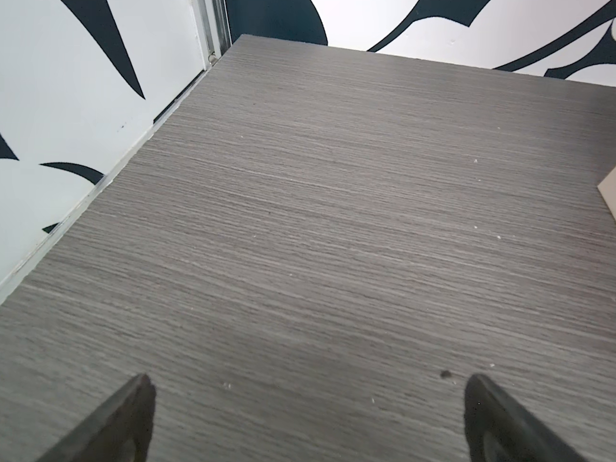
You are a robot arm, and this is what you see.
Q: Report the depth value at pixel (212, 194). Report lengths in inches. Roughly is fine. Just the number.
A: 10
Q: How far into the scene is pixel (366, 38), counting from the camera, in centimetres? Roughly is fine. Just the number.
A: 40
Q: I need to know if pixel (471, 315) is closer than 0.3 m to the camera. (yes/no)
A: yes
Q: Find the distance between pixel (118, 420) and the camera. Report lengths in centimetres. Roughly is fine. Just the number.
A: 8
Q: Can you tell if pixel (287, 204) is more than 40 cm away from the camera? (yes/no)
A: no
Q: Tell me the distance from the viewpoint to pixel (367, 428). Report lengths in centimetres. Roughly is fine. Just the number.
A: 15
